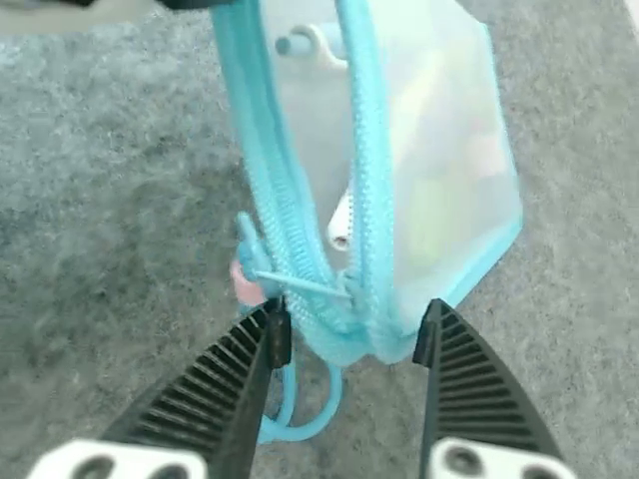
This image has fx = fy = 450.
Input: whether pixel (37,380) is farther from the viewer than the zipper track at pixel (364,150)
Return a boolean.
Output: true
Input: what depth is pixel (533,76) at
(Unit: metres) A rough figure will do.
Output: 0.30 m
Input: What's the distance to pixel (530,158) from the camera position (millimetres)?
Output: 295 mm
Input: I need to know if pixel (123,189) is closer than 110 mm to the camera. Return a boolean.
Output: false
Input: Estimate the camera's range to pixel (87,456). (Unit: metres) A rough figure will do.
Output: 0.07 m
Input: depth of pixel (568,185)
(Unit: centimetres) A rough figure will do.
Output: 31 cm
